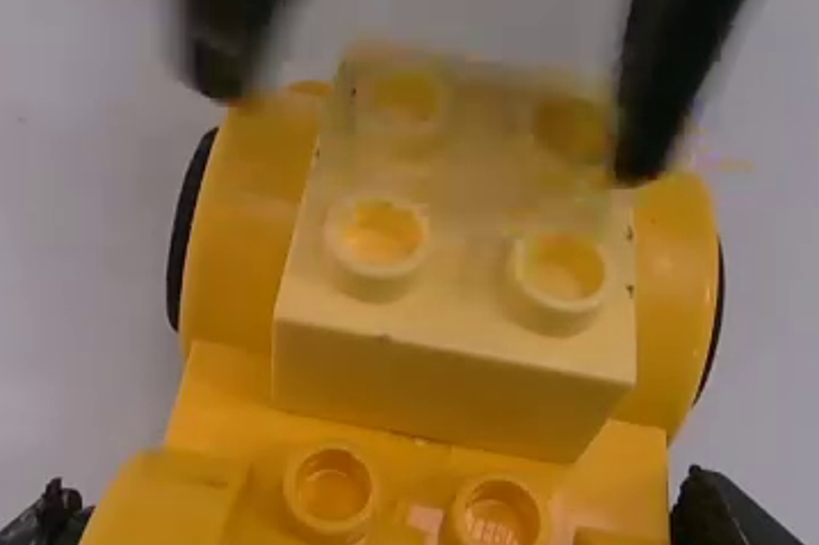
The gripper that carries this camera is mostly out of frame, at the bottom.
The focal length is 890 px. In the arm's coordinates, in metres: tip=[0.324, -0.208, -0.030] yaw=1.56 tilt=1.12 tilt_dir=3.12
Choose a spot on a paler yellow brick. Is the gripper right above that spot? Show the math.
Paler yellow brick: pixel (455, 391)
Going straight down, the gripper lands at: (343, 539)
Offset right in the picture ≈ 0.010 m
Offset up in the picture ≈ 0.007 m
Picture right, in the arm's axes = (cos(yaw), sin(yaw)) = (cos(1.56), sin(1.56)) = (0.011, 1.000)
Picture up, in the arm's axes = (-sin(yaw), cos(yaw)) = (-1.000, 0.011)
Move = offset right × picture right + offset up × picture up = 0.010 × (0.011, 1.000) + 0.007 × (-1.000, 0.011) = (-0.007, 0.010) m
New position = tip + move = (0.324, -0.208) + (-0.007, 0.010) = (0.317, -0.198) m
Distance to move = √((-0.007)² + 0.010²) = 0.012 m
Lined up (within 0.02 m)? 0.012 < 0.02, so yes
